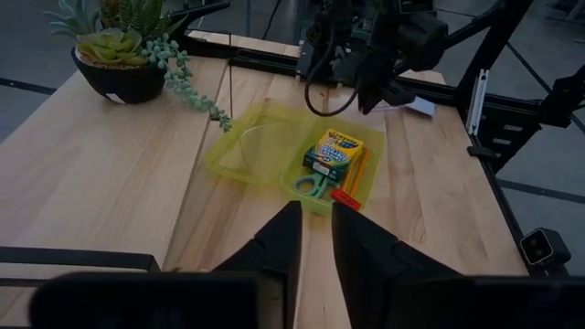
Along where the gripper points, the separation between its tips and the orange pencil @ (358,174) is 15.8 inches.
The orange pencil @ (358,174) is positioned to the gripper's right.
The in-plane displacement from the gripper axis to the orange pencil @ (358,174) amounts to 4.1 inches right and 5.4 inches down.
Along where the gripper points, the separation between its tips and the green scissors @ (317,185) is 14.3 inches.
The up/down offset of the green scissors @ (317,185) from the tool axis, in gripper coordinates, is 5.7 inches down.
